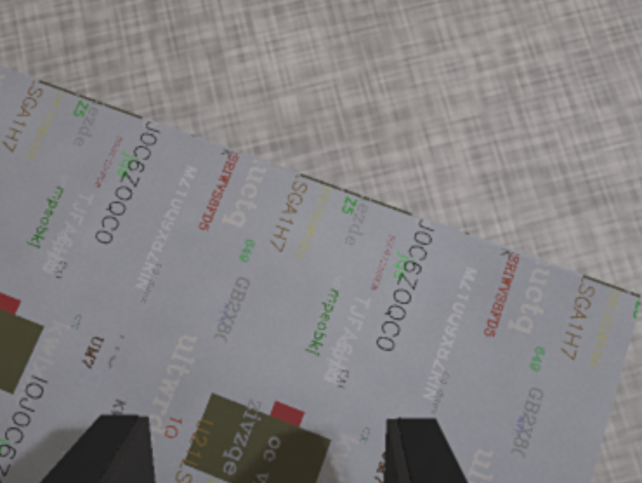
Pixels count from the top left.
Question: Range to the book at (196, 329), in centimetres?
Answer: 11.9 cm.

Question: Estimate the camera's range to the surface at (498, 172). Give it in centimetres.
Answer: 14.0 cm.

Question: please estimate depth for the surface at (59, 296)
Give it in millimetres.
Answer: 122 mm.

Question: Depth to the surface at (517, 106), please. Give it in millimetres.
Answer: 144 mm.

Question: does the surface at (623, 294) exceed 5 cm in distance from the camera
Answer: Yep.

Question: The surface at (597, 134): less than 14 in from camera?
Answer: Yep.

